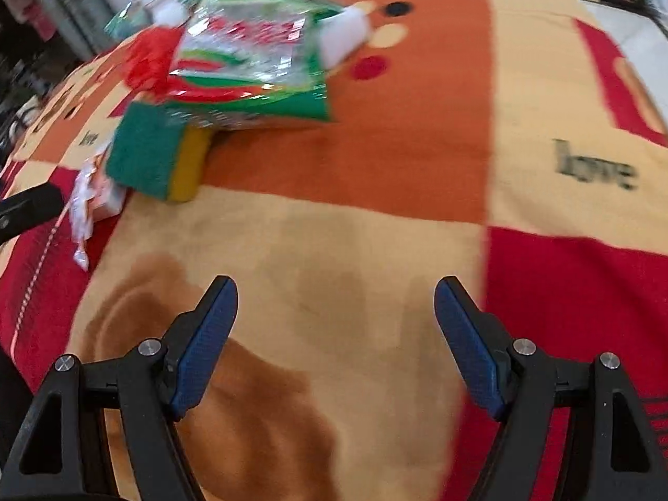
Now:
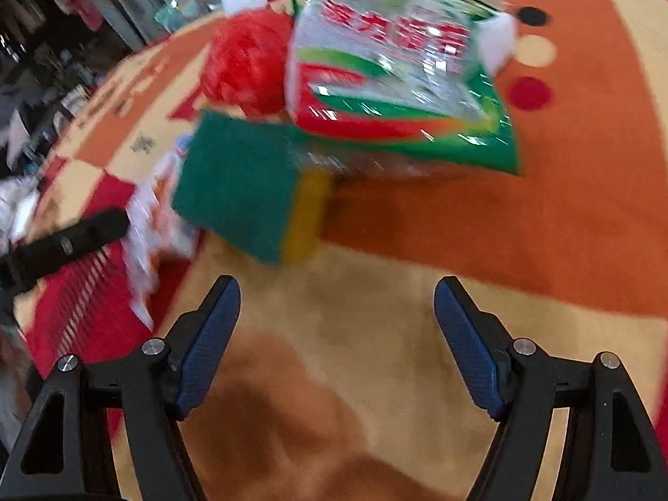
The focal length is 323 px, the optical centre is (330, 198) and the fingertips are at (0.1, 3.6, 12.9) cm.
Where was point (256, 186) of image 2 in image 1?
[157, 149]
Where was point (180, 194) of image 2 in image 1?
[110, 164]
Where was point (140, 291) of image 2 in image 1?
[81, 245]
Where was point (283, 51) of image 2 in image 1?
[171, 53]
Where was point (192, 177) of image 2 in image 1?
[118, 150]
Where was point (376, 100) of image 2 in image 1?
[228, 78]
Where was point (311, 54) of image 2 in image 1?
[189, 53]
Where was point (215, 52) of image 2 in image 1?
[128, 56]
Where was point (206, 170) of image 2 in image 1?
[127, 144]
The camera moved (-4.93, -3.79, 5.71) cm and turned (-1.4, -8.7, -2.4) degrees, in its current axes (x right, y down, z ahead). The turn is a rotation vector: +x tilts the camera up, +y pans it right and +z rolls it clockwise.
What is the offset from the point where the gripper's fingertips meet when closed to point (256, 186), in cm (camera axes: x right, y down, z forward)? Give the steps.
Same point in image 1: (157, 149)
Lens distortion: too large to triangulate
Estimated depth ≈ 15.1 cm
Right of the camera = (x − centre x) × depth / focal length = (256 − 330) × 15.1 / 323 = -3.5 cm
Down from the camera = (y − centre y) × depth / focal length = (186 − 198) × 15.1 / 323 = -0.6 cm
From the fingertips = (right, down, depth) − fingertips = (-3.5, -0.6, 15.1) − (0.1, 3.6, 12.9) = (-3.6, -4.2, 2.2) cm
If I closed now, would that point be between the fingertips? no
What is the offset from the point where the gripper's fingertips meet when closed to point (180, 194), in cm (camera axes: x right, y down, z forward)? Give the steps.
Same point in image 1: (110, 164)
Lens distortion: too large to triangulate
Estimated depth ≈ 18.3 cm
Right of the camera ≈ -9.2 cm
Down from the camera ≈ -0.2 cm
From the fingertips = (right, down, depth) − fingertips = (-9.2, -0.2, 18.3) − (0.1, 3.6, 12.9) = (-9.3, -3.8, 5.4) cm
If I closed now, would that point be between the fingertips? no
